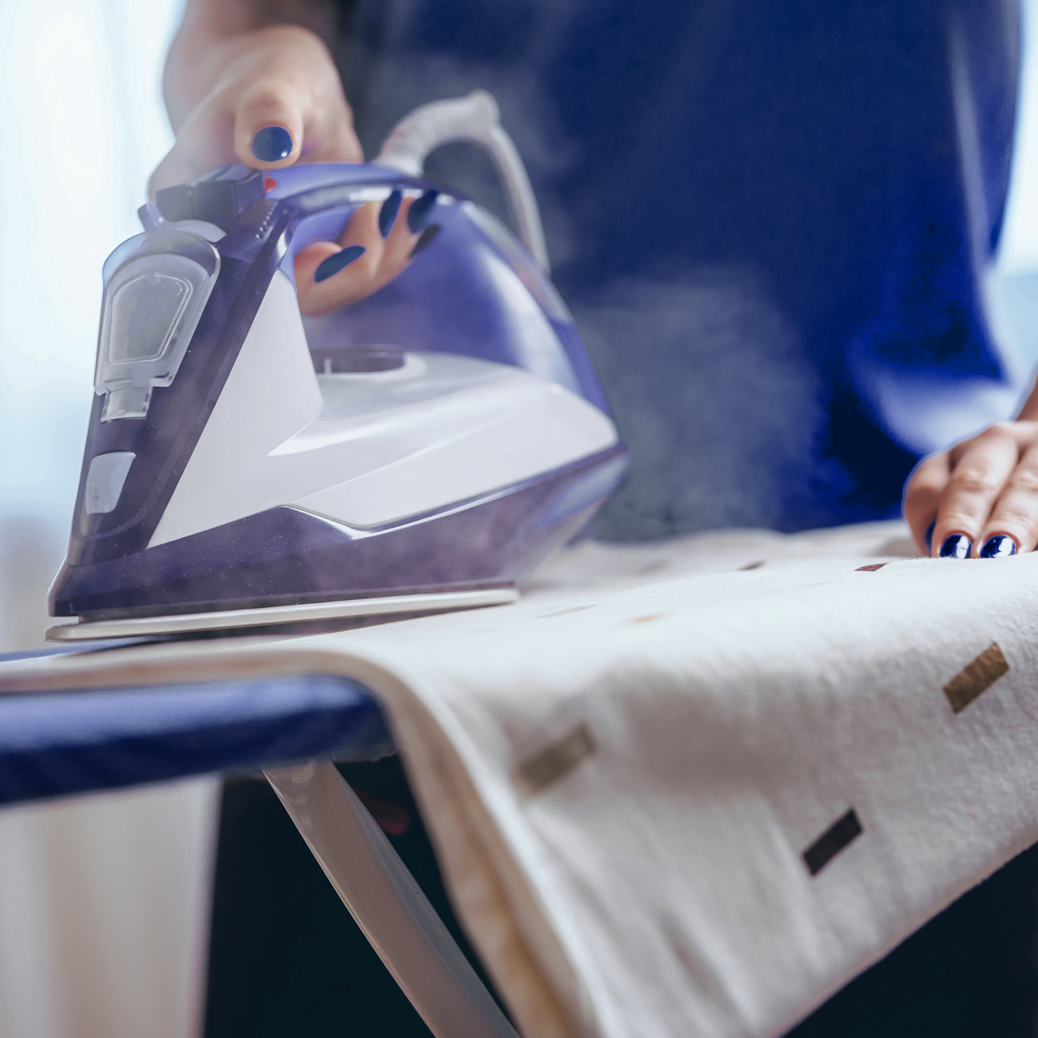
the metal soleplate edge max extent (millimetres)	197
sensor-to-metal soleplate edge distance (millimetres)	493
